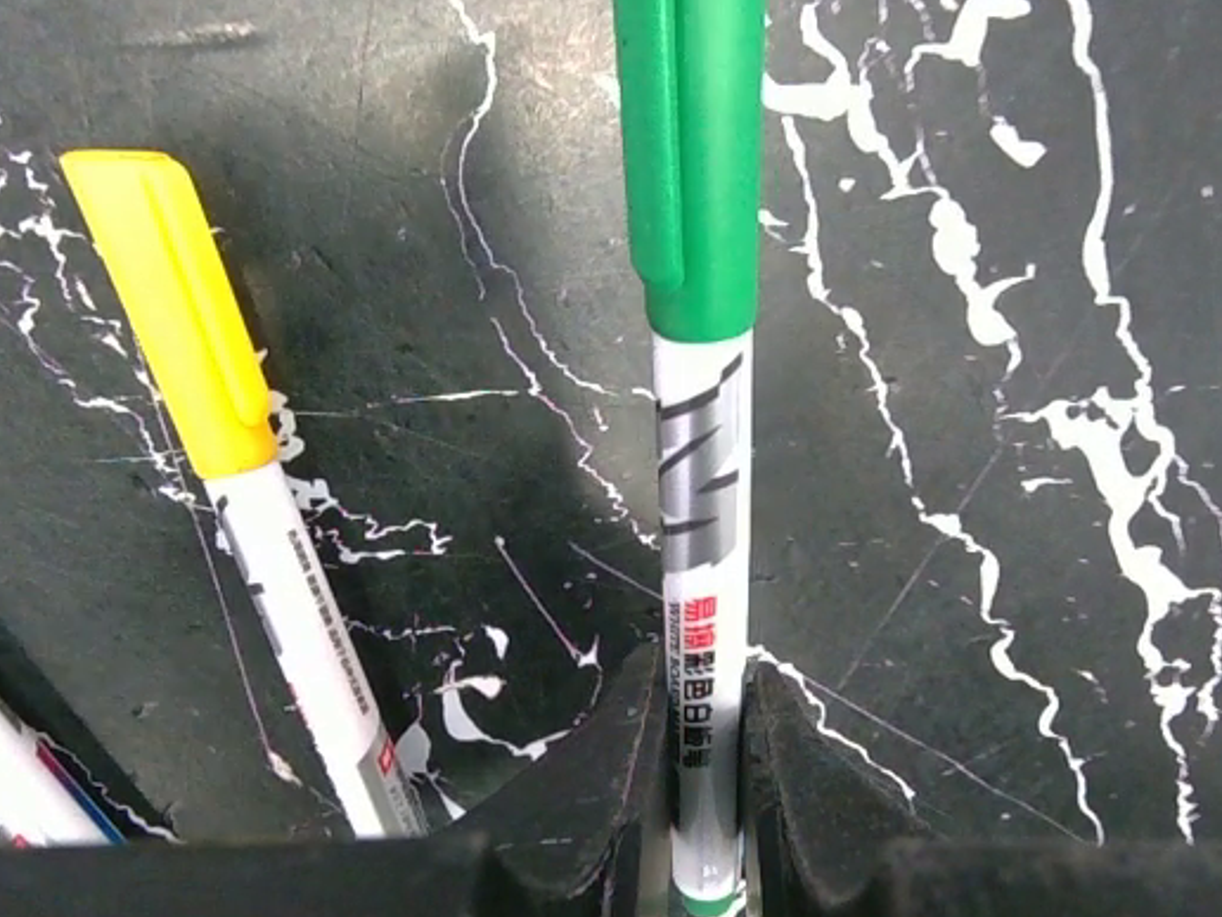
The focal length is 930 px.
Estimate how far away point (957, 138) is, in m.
0.155
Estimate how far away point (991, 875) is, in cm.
3.3
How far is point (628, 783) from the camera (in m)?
0.091
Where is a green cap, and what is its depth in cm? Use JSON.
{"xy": [685, 29], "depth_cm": 7.0}
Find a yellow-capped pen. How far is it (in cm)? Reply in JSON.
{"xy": [138, 200], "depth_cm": 10.9}
